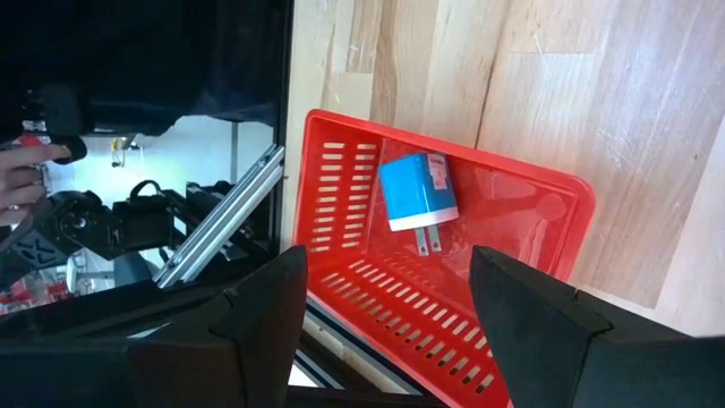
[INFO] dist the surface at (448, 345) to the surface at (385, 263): 2.9 inches.
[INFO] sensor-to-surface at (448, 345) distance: 7.7 inches.
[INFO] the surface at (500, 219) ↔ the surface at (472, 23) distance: 4.2 inches.
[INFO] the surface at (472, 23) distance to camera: 7.7 inches.
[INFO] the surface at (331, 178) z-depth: 9.1 inches.
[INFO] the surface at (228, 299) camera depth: 2.8 inches.
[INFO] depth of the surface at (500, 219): 7.8 inches.
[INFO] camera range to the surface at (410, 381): 9.5 inches.
